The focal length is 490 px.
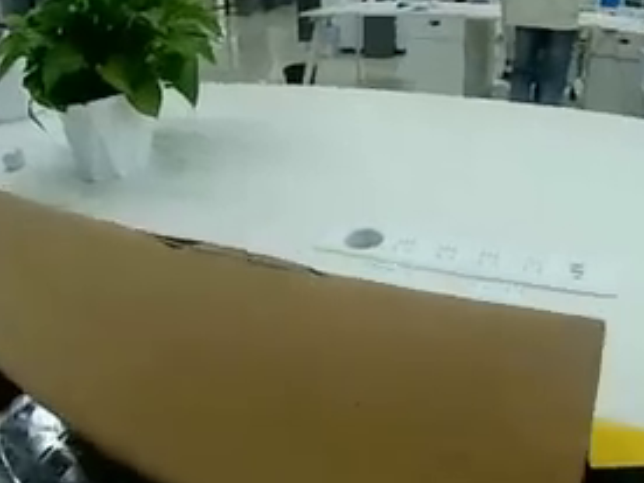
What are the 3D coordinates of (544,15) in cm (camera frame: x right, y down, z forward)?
(110.0, -116.2, 213.0)

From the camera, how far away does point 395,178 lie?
0.63 m

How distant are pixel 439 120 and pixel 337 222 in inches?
15.71

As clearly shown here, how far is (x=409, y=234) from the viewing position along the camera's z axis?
19.98 inches

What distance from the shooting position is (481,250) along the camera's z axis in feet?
1.53

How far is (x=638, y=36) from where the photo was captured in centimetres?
225.6

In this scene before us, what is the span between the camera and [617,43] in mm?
2348

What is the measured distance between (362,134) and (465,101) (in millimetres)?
287

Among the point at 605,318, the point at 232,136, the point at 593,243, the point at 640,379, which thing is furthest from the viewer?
the point at 232,136

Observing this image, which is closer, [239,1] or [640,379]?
[640,379]

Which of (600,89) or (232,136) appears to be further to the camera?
(600,89)

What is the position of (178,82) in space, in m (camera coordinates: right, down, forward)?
(-0.228, -0.233, 0.705)

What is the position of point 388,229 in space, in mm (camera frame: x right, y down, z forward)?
(71, -12, 523)

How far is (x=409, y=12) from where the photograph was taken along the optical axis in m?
2.93

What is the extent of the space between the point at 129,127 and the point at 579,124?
0.77 m

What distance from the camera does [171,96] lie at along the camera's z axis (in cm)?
118.8

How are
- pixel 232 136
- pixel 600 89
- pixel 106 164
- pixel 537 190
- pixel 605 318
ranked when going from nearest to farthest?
pixel 605 318
pixel 537 190
pixel 106 164
pixel 232 136
pixel 600 89

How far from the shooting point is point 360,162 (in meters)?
0.69

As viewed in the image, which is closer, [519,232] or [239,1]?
[519,232]

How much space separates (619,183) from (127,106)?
71.0 cm

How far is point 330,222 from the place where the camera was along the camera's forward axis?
54.8 cm

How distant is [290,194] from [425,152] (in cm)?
22.2

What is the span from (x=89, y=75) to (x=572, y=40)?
2495 millimetres
